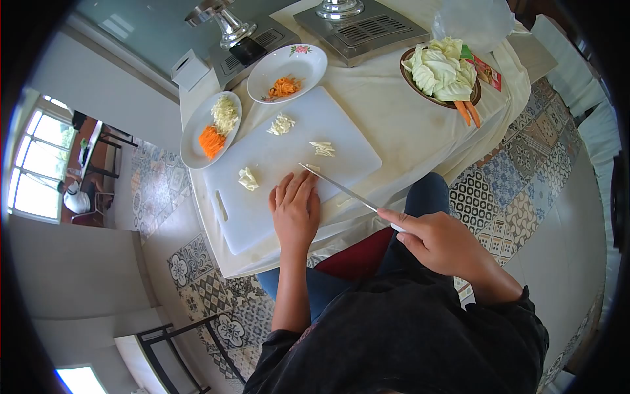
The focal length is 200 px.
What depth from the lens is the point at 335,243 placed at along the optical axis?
1.051m

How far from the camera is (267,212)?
15.11 inches

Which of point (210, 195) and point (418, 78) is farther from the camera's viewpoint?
point (210, 195)

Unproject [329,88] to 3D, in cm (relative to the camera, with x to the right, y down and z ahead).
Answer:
(2.6, -25.2, 39.7)

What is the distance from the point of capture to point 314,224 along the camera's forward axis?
0.337 meters

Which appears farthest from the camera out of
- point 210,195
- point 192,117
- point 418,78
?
point 192,117

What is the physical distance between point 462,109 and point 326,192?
11.58 inches

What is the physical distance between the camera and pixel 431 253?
20.7 centimetres

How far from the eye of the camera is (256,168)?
399 millimetres

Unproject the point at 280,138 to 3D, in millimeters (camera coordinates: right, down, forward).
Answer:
(-78, -131, 398)

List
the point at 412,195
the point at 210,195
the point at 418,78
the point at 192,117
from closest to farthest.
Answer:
the point at 418,78 → the point at 210,195 → the point at 192,117 → the point at 412,195

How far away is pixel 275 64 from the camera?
41.7cm

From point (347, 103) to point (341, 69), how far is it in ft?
0.348

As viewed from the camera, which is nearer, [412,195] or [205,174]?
[205,174]

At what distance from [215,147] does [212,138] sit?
0.031 metres

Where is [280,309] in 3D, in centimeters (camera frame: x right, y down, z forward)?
(-7.3, 20.8, 34.9)

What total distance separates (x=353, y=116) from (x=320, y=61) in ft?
0.564

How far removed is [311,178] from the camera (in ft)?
1.133

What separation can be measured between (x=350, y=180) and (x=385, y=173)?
0.216 feet

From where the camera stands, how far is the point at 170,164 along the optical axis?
5.153 ft

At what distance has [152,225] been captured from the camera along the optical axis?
5.099ft

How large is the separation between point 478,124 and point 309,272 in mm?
586

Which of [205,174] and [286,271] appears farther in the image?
[205,174]
